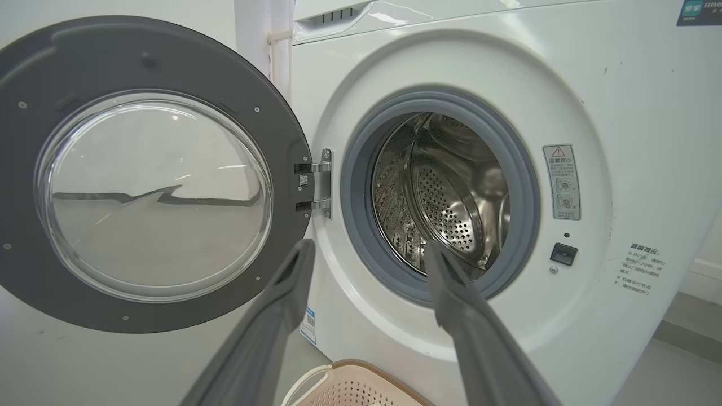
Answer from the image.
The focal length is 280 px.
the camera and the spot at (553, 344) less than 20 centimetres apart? Nope.
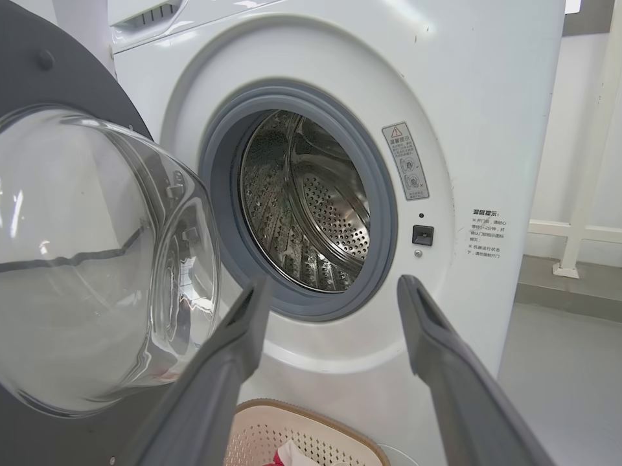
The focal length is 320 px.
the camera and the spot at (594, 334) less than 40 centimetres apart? Nope.
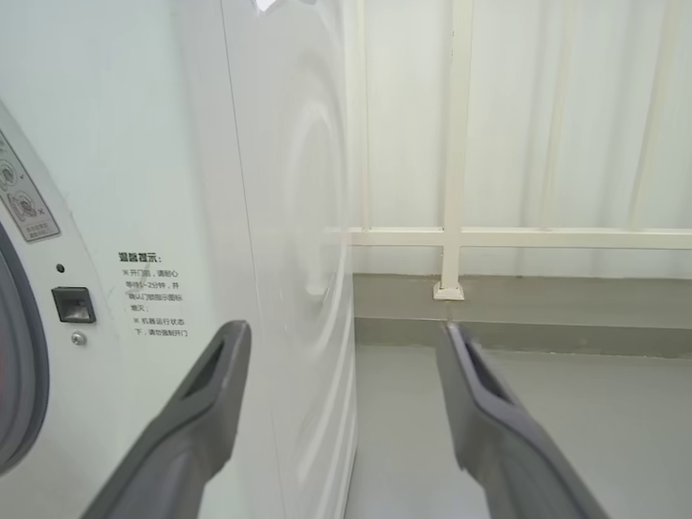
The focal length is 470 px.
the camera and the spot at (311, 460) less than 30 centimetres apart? Nope.
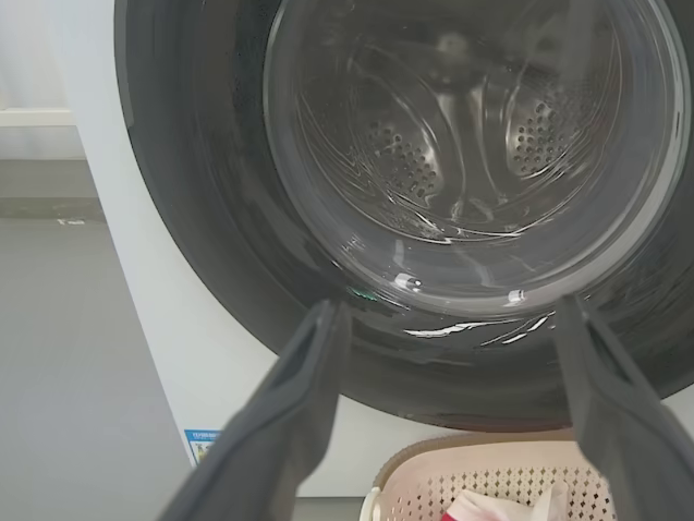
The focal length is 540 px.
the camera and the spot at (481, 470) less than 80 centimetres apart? Yep.
